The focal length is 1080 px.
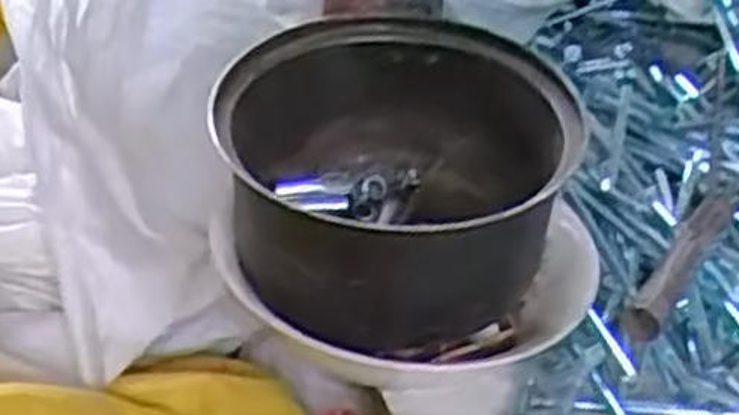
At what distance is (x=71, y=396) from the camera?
0.500 m

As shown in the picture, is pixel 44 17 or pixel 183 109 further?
pixel 183 109

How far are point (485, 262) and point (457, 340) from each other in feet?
0.209

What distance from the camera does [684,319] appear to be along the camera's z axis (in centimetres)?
61.3

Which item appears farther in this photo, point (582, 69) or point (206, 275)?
point (582, 69)

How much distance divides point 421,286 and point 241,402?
14.7 centimetres

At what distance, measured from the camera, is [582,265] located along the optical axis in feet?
1.859

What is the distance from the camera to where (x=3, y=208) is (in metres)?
0.575

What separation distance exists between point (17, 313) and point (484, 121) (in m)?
0.284

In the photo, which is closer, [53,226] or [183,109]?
[53,226]

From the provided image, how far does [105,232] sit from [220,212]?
6.1 centimetres

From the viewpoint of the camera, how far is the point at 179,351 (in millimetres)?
670

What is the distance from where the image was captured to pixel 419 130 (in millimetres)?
633

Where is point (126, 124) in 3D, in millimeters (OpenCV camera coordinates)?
(-149, -51, 661)

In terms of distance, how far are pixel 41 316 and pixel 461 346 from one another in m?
0.232

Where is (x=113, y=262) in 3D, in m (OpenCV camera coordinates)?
(-0.137, 0.029, 0.576)

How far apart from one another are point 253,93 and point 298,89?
33 millimetres

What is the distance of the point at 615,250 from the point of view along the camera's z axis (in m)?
0.663

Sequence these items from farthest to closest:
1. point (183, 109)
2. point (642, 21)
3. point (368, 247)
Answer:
point (642, 21) > point (183, 109) > point (368, 247)

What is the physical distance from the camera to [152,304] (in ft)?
1.928

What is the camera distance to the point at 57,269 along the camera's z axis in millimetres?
571

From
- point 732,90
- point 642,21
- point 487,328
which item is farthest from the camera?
point 642,21

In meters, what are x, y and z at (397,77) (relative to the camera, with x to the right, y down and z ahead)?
(0.016, -0.075, 0.621)
